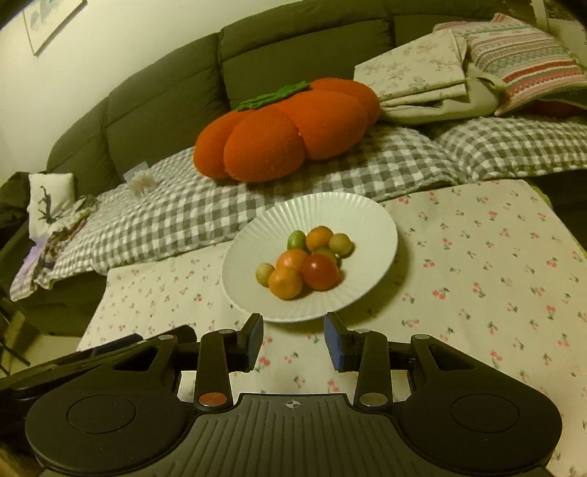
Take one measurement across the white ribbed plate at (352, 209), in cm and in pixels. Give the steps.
Real size ≈ 20.9 cm
Edge pixels: (221, 284), (396, 229)
Size in the image = sqrt((396 - 221)^2 + (284 - 229)^2) = 183 px
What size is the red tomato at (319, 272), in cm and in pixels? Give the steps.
Real size ≈ 4.0 cm
Edge pixels: (310, 255), (328, 289)
Size in the image = sqrt((328 - 310)^2 + (289 - 255)^2) = 38 px
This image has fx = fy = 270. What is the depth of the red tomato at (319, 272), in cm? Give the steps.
Depth = focal length * real size / size in the image = 270 * 4.0 / 38 = 28.4 cm
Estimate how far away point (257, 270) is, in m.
0.314
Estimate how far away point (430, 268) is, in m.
0.281
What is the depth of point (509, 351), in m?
0.178
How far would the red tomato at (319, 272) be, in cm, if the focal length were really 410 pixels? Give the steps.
Depth = focal length * real size / size in the image = 410 * 4.0 / 38 = 43.2 cm
